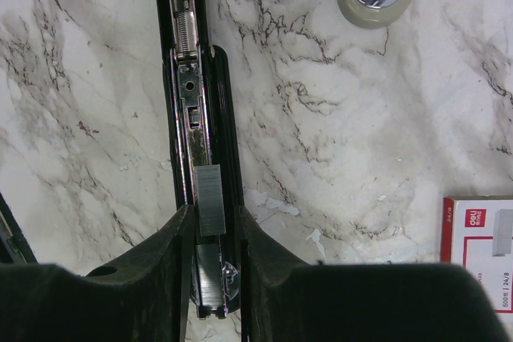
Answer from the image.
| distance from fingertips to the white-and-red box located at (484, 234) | 5.7 in |
